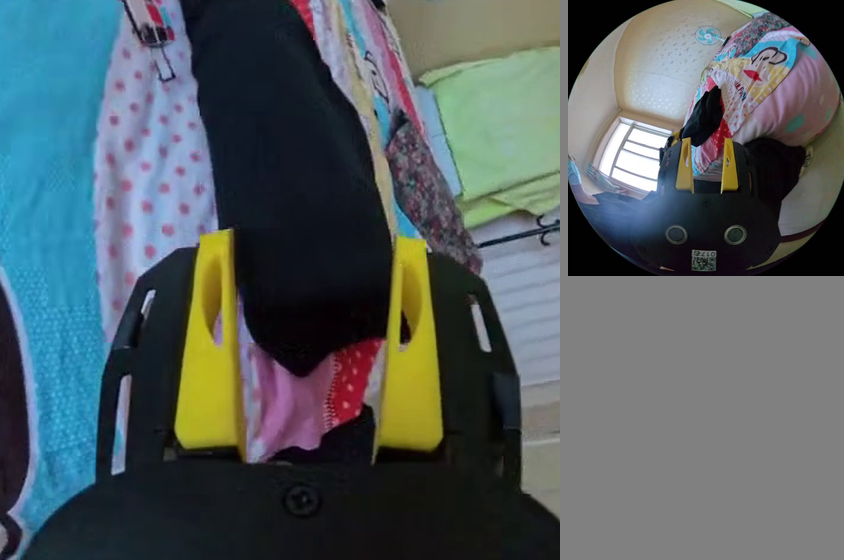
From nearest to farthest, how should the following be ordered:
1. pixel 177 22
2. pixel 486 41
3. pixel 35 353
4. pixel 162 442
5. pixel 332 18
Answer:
pixel 162 442 < pixel 35 353 < pixel 177 22 < pixel 332 18 < pixel 486 41

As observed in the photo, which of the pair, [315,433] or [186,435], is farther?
[315,433]

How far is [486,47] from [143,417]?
2579mm

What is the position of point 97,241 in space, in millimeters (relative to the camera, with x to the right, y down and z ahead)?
(-102, -19, 171)

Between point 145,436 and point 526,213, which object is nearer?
point 145,436

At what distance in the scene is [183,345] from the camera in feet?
0.28

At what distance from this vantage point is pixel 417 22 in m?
1.46

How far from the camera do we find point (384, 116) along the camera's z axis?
0.69 m

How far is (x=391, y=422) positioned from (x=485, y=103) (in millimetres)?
2355

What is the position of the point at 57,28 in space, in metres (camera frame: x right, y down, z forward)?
(-0.153, -0.155, 0.151)

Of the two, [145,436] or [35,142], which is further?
[35,142]

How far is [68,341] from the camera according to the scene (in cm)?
14.5

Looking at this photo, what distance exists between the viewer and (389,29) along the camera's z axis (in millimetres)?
1078

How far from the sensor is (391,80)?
0.86 meters

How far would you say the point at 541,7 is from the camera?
3.828 feet

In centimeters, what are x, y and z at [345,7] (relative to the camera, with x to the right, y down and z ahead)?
(16.0, -73.4, 69.7)

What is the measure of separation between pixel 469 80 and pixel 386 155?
5.973 feet

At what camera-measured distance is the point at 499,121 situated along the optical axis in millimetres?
1633

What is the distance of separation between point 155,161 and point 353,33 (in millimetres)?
763

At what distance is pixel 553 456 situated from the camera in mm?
1026

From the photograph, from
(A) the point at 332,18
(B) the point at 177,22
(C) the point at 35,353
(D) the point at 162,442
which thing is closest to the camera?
(D) the point at 162,442

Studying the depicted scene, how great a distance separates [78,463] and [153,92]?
0.811ft

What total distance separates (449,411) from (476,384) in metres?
0.01
